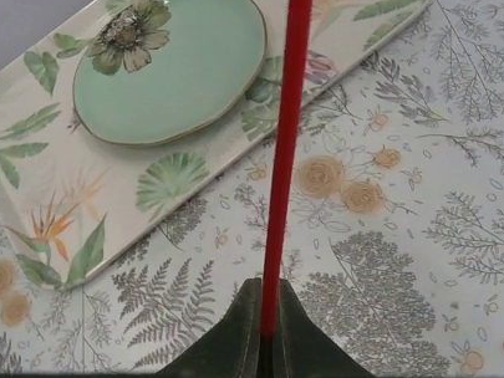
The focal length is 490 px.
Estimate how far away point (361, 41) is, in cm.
44.2
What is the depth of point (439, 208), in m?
0.359
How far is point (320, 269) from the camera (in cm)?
36.2
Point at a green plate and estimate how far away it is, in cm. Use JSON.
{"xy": [177, 59], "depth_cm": 47.6}
